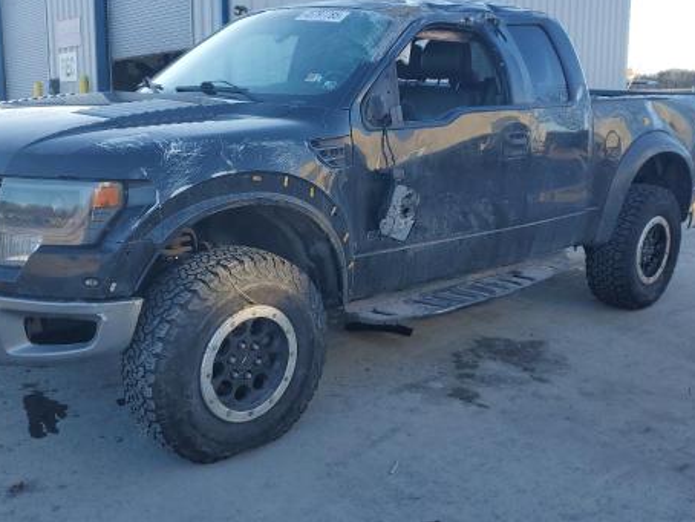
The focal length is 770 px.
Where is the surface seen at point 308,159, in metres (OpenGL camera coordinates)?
(-0.17, 0.45, -3.37)

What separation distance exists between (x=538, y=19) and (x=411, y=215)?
6.02ft

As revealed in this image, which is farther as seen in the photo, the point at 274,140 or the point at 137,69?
the point at 137,69

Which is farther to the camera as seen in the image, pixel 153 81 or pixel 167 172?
pixel 153 81

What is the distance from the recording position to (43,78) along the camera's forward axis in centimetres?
1549

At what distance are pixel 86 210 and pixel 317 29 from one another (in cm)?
189

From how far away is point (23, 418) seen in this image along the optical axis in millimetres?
3619

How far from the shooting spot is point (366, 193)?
3686 mm

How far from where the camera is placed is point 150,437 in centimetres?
314

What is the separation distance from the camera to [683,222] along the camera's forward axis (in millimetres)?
6207

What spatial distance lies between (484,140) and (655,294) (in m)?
2.32

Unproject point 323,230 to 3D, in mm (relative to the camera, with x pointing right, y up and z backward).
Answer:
(-109, 140, -3497)

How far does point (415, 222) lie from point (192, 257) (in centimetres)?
125

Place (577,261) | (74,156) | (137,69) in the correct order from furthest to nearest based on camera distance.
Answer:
(137,69)
(577,261)
(74,156)

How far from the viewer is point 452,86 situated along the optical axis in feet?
15.1

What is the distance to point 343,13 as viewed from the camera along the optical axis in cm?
415

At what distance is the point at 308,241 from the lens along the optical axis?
142 inches

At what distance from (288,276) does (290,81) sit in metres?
1.09

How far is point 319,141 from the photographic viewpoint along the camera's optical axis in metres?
3.44

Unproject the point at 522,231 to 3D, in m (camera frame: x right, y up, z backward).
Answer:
(1.04, 0.17, -4.64)

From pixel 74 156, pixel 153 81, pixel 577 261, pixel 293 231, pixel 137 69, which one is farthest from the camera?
pixel 137 69

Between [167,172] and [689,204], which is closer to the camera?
[167,172]

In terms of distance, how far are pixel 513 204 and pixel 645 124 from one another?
155 centimetres
